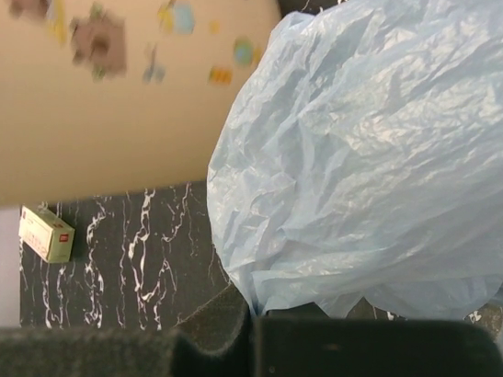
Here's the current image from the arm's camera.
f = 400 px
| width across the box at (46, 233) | 2.4 in. |
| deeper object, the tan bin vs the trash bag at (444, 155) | The tan bin. |
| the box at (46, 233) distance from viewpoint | 23.2 in. |
